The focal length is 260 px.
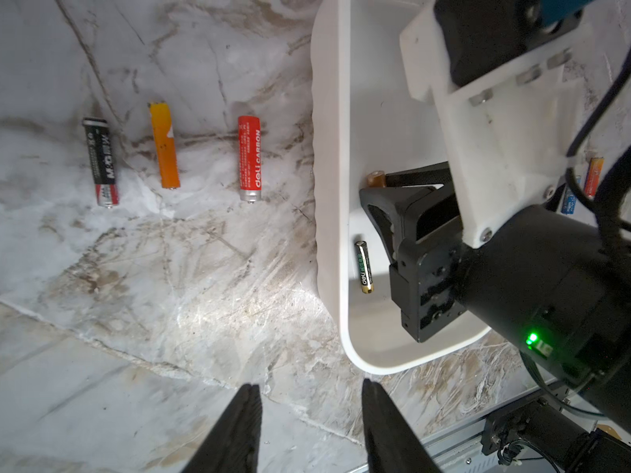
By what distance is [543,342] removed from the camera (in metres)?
0.100

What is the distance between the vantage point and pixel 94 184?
149mm

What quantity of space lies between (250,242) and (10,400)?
0.551 feet

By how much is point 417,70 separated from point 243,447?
134 mm

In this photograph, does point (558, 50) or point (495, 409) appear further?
point (495, 409)

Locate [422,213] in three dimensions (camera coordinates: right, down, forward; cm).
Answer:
(5.2, -1.0, 13.0)

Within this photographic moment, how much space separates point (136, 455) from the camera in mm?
194

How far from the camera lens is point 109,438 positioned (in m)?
0.183

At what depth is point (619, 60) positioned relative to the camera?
12.07 inches

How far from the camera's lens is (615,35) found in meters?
0.293

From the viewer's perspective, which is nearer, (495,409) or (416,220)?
(416,220)

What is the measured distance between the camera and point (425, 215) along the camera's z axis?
0.429ft

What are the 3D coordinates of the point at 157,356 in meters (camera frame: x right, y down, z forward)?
(-0.111, 0.079, 0.184)

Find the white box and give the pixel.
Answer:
[328,163]

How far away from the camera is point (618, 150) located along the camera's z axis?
35.0cm

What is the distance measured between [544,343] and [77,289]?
0.236m

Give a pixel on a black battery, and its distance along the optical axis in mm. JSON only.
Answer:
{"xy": [364, 267], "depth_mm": 221}

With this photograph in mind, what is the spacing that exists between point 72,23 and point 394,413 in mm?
212

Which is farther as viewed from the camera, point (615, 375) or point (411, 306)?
point (411, 306)
